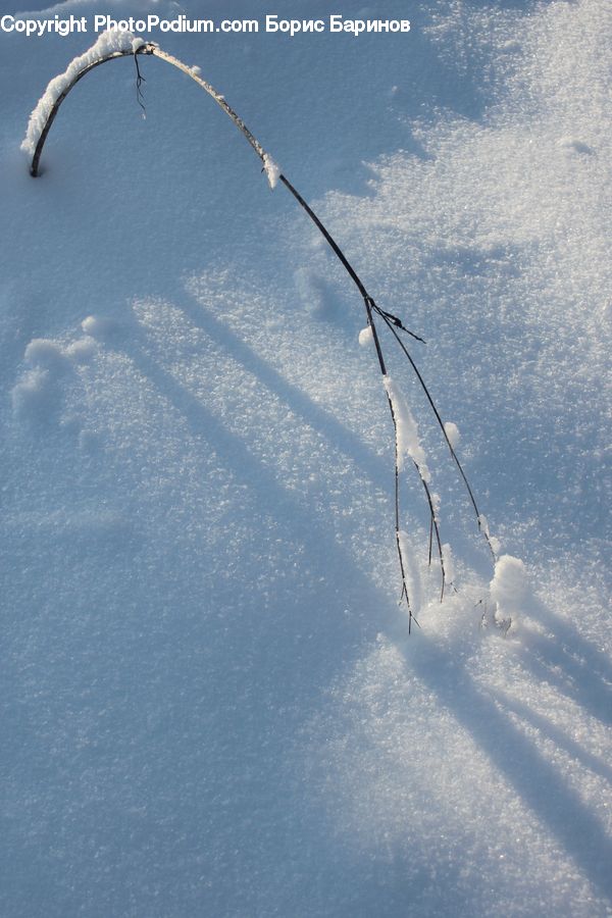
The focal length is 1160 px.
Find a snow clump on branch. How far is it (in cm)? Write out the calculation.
Position in the image: (69, 77)
Endpoints: (21, 149), (121, 32)
Apparent span = √((121 − 21)² + (149 − 32)²) = 154 px
Real span ≈ 15.3 cm
Distance from the camera = focal length × real span / apparent span = 1160 × 15.3 / 154 = 115.2 cm
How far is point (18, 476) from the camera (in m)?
1.042
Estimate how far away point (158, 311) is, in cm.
115.7
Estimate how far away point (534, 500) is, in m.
1.035
